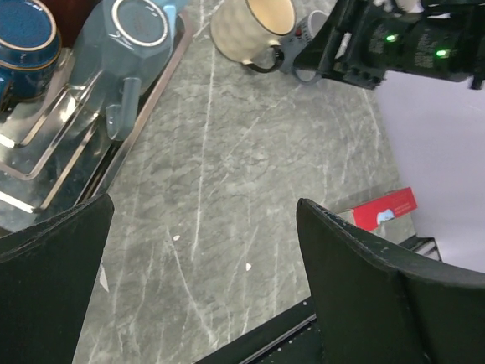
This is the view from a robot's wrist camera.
1. If a spotlight sweeping sideways lit the cream mug near column 251, row 30 first and then the dark blue mug near column 14, row 33, which way was it moving, right or left?
Left.
2. Turn the picture a quarter turn clockwise: would the grey-blue mug near column 122, row 49 be below or above the dark blue mug near column 14, row 33?
Below.
3. From the middle of the image, which direction, right or left, should a sideways sweep go so that it reaches the border having never met the grey-blue mug near column 122, row 49?
Right.
